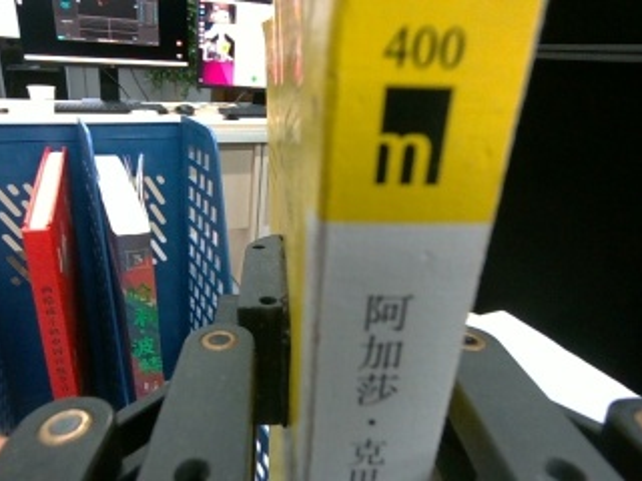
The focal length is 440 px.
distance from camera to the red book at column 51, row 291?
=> Its depth is about 19.1 cm.
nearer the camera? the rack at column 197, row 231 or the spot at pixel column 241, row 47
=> The rack at column 197, row 231, by the look of it.
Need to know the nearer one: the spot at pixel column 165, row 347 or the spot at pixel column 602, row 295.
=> The spot at pixel column 165, row 347, I think.
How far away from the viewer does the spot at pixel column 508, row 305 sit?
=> Depth: 143.3 cm.
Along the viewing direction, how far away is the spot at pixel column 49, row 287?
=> 19.0 cm from the camera.
